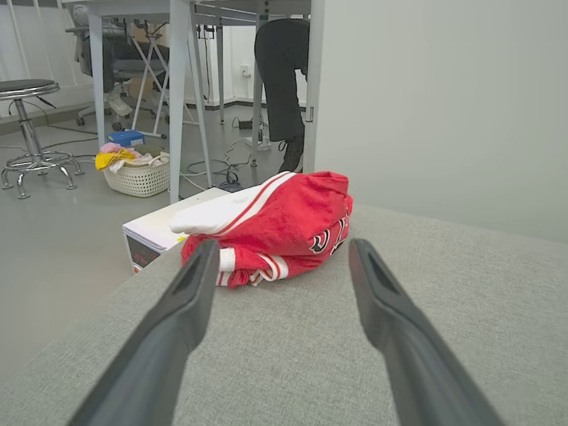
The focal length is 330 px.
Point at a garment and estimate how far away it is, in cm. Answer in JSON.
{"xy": [277, 227], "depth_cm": 31.0}
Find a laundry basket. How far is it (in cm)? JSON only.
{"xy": [136, 173], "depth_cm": 132.1}
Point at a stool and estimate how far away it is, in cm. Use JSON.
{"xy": [15, 86], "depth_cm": 124.3}
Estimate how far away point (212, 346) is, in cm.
27.7
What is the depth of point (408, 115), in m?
0.645
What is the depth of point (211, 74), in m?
2.713
